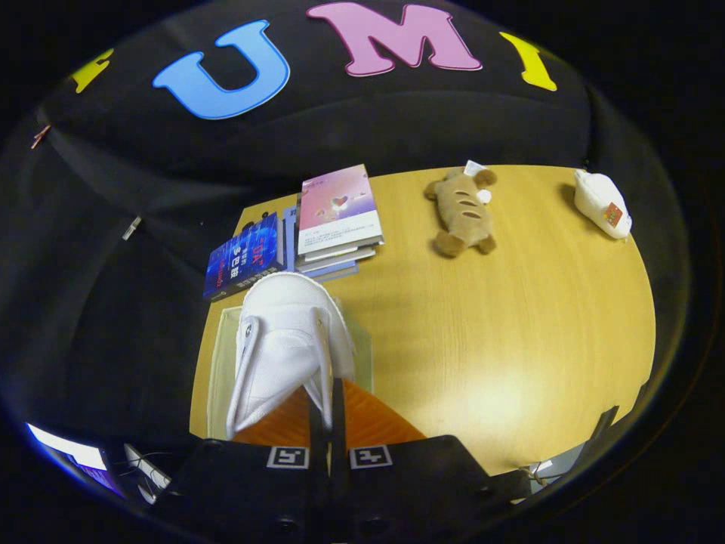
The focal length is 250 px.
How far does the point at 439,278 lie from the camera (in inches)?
17.61

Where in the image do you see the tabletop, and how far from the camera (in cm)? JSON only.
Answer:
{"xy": [520, 325], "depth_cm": 35.8}

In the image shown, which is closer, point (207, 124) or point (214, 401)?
point (214, 401)

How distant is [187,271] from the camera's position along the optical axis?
2.661 feet

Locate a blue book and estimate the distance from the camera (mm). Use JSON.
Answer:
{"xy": [243, 256], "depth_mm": 548}

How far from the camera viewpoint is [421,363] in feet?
1.24

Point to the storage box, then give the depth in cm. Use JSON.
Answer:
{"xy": [220, 369], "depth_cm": 28.7}

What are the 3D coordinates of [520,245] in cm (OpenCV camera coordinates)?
(32.6, -6.3, 43.1)

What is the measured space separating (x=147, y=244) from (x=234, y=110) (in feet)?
2.15

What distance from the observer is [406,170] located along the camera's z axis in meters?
0.66

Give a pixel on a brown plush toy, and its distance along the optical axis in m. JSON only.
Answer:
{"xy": [463, 212], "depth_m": 0.429}

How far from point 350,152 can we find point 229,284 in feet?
1.66

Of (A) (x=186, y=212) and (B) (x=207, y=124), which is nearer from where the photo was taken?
(B) (x=207, y=124)

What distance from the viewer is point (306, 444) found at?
0.222 ft

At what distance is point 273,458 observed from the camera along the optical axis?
5.2 cm

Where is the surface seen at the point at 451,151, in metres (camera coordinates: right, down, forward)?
(0.263, -0.390, 0.595)

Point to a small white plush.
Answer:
(603,204)

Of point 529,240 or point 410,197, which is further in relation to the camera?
point 410,197

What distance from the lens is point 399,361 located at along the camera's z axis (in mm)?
391

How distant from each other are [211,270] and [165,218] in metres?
0.42

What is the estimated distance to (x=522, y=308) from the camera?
0.37 m

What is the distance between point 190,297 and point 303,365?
91.0 centimetres
